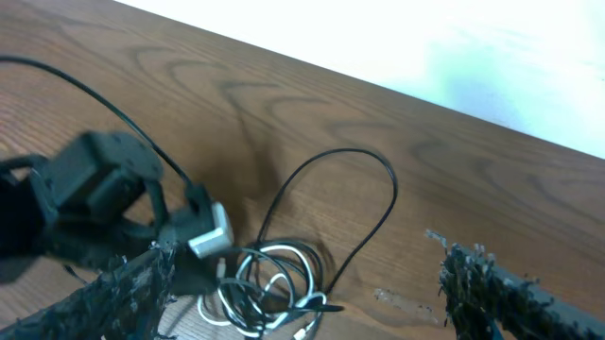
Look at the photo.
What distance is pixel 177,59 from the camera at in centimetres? From the lens, pixel 177,59 is about 55.9cm away.
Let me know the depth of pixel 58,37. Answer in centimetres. Looking through the camera, pixel 58,37 is about 59.6cm away.
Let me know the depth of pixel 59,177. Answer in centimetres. Pixel 59,177 appears at a camera distance of 22.8cm.
